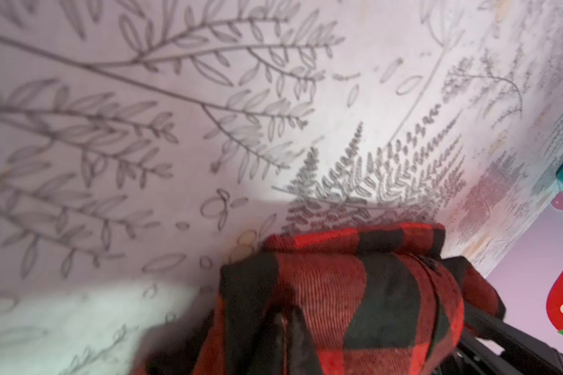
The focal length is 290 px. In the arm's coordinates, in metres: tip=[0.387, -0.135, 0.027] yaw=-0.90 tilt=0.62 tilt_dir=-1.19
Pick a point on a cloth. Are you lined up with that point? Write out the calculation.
Cloth: at (338, 321)
Where the gripper would land if lowered vertically: (261, 276)
Error right in the image ~ 0.015 m
Error up in the image ~ -0.007 m
Image right, in the arm's axes = (cos(yaw), sin(yaw)) = (cos(-0.90), sin(-0.90)) = (0.622, -0.783)
Image up, in the arm's axes = (-sin(yaw), cos(yaw)) = (0.783, 0.622)
Move = error right * image right + error up * image up = 0.015 * (0.622, -0.783) + (-0.007) * (0.783, 0.622) = (0.004, -0.016) m
Goal = tip + move = (0.387, -0.135) + (0.004, -0.016) = (0.391, -0.151) m
Distance to move = sqrt(0.004**2 + (-0.016)**2) = 0.016 m
Lined up (within 0.02 m)? 0.016 < 0.02, so yes
